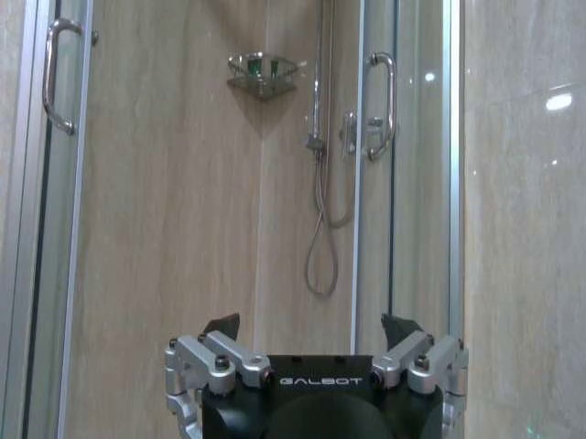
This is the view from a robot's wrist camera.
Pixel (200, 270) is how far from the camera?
~1.226 m.
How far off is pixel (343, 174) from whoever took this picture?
~1.132 m.
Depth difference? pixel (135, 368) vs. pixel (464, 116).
~0.202 m.
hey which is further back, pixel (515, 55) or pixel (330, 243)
Pixel (330, 243).
